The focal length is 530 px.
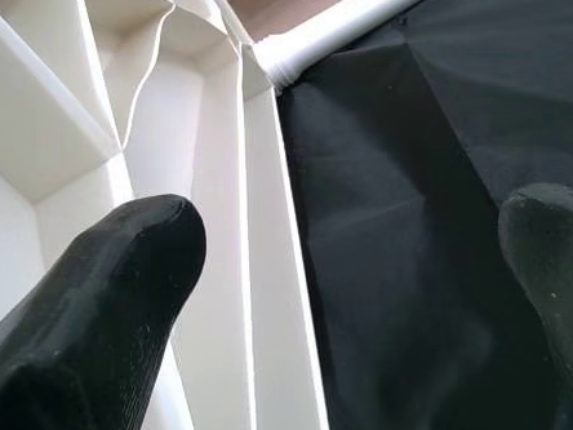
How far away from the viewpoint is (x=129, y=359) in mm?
73

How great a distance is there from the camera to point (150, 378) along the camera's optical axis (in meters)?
0.08

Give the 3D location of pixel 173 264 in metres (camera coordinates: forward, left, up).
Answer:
(0.091, 0.019, -0.008)

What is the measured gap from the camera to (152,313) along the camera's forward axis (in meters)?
0.08

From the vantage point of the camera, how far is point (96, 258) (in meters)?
0.07

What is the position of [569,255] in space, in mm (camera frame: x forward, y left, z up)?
(78, -43, -6)

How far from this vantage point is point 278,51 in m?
0.68

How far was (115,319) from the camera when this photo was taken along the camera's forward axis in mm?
68

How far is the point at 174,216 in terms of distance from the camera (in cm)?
9.2

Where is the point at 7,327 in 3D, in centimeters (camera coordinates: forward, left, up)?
(6.3, 3.2, -1.3)

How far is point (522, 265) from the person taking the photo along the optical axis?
0.10 m

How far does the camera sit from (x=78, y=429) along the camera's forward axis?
6.3 cm
